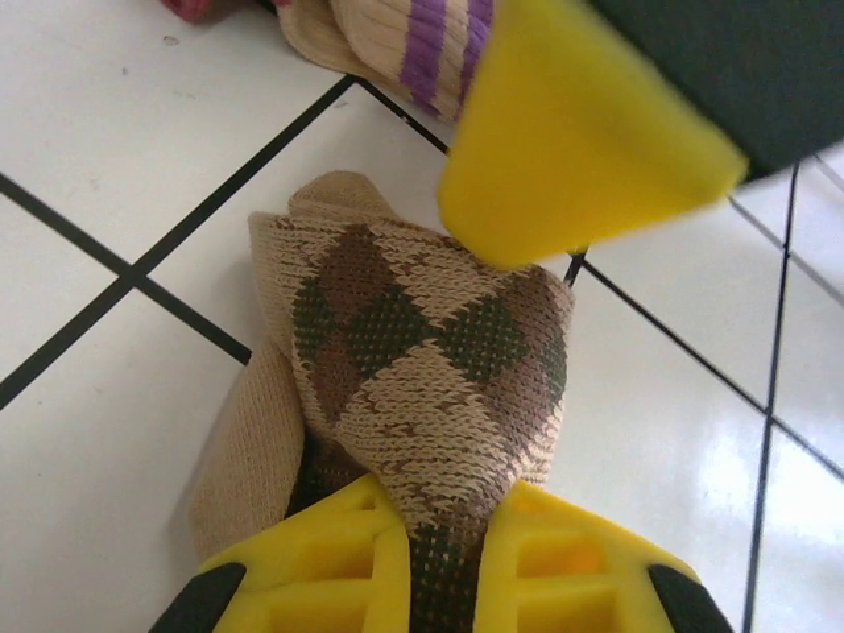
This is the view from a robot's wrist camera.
Query: how far the argyle sock at (422, 356) from gripper fingers
Result: 0.031 m.
